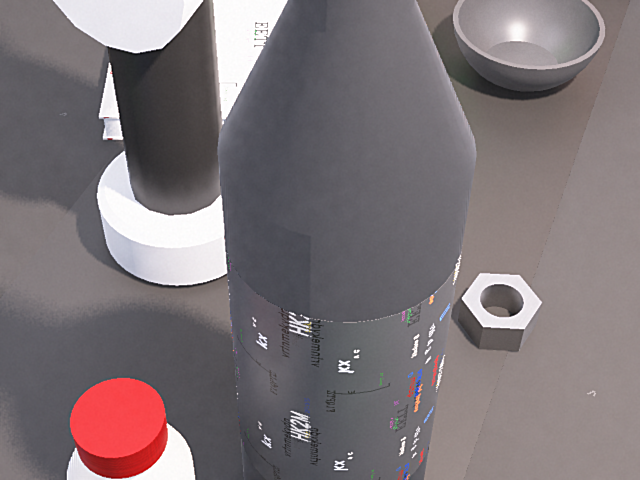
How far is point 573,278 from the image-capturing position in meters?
0.525

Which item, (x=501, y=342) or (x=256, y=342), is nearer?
(x=256, y=342)

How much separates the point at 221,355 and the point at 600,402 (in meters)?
0.172

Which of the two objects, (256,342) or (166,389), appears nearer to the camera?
(256,342)

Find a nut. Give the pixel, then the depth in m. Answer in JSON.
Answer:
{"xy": [503, 297], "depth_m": 0.506}

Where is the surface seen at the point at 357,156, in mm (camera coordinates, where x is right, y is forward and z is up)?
(10, 278, 22)

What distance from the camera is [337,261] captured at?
29.4cm

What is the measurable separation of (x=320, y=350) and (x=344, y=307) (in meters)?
0.023

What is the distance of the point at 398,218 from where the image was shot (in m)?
0.287

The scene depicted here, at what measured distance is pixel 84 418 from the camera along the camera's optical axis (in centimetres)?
34.1

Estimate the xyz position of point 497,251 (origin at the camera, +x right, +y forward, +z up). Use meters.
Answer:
(0.089, 0.536, -0.006)

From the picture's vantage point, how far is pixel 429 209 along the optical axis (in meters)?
0.291

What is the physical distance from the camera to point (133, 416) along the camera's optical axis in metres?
0.341

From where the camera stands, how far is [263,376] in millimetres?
351

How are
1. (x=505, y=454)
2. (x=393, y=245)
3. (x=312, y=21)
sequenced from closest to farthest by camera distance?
(x=312, y=21)
(x=393, y=245)
(x=505, y=454)

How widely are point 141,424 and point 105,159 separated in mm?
267

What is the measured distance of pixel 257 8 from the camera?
25.40 inches

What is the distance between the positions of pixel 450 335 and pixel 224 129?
0.733 ft
